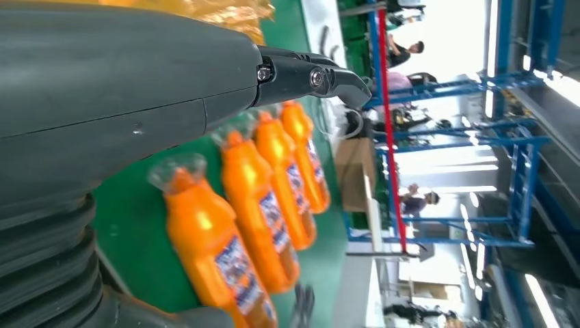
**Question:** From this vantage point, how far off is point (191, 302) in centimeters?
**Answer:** Roughly 37.0 cm from the viewpoint.

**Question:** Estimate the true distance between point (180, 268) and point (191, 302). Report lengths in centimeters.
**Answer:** approx 4.9 cm

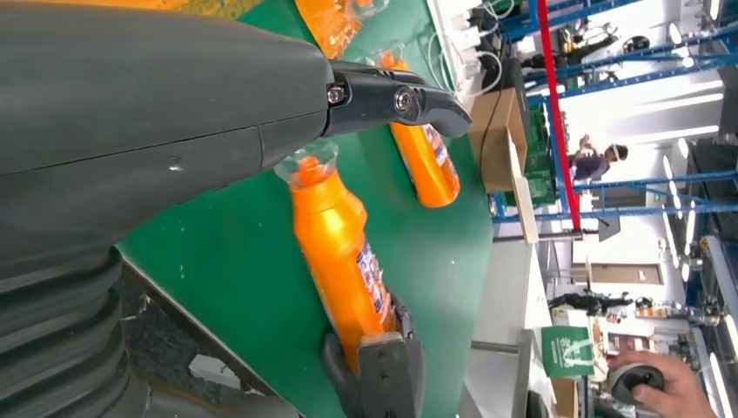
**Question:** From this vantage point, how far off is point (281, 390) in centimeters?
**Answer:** Roughly 38.6 cm from the viewpoint.

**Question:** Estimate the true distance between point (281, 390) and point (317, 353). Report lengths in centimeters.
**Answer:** approx 6.1 cm

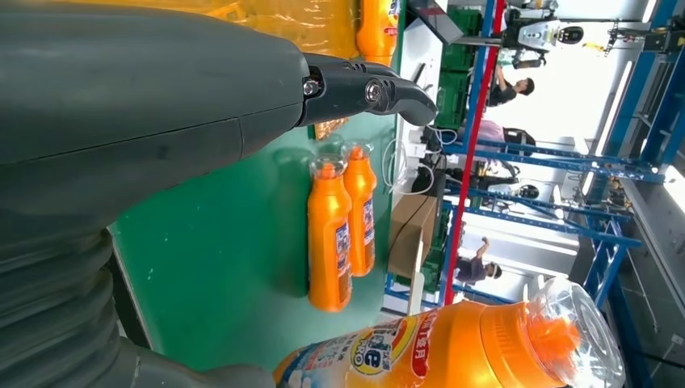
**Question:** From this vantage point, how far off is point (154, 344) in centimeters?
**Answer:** Roughly 35.4 cm from the viewpoint.

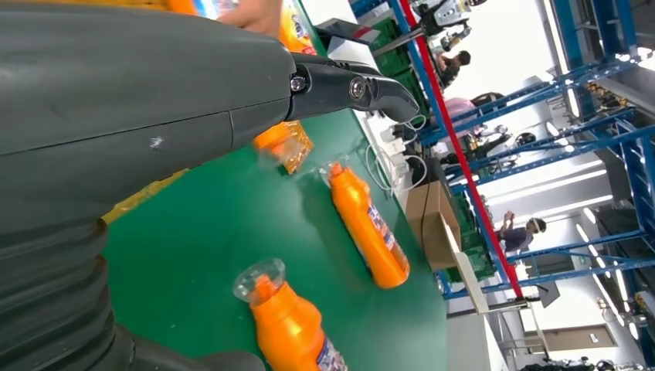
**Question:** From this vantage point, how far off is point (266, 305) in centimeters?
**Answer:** Roughly 35.8 cm from the viewpoint.

